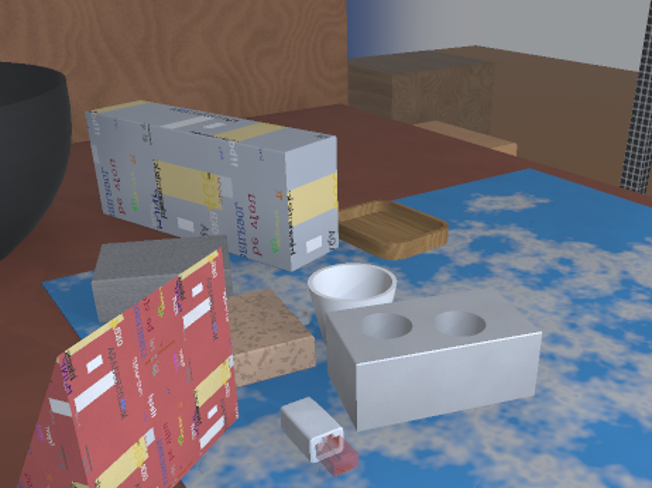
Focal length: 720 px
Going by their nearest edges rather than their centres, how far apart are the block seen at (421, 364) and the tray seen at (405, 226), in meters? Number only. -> 0.121
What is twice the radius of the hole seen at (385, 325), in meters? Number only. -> 0.025
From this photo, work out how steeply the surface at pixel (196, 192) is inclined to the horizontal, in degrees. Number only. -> 90
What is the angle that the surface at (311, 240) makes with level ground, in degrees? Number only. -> 90
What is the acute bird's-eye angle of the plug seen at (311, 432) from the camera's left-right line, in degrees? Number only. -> 60
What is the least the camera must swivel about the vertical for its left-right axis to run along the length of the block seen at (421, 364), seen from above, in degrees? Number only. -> 15
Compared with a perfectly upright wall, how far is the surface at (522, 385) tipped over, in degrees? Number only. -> 0
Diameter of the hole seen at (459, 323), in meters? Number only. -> 0.025
